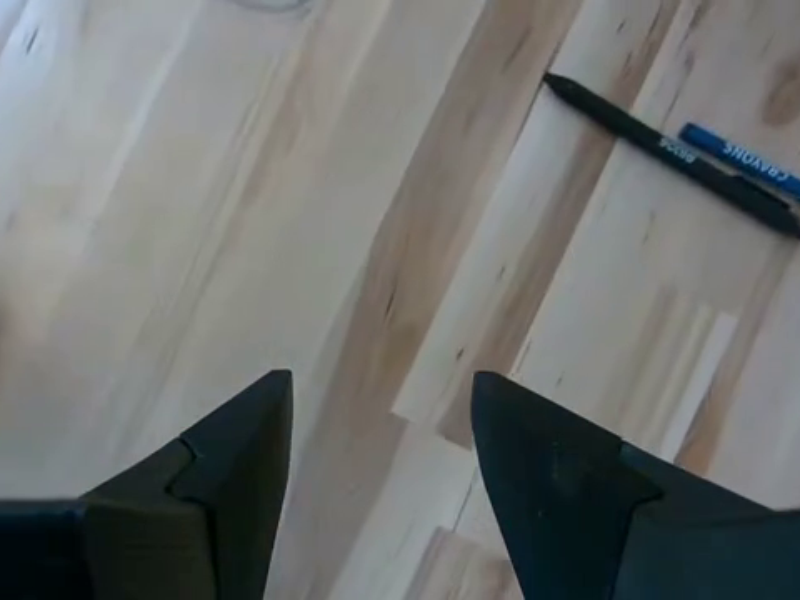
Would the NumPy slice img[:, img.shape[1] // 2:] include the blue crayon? yes
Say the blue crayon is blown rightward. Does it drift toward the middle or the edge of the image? the edge
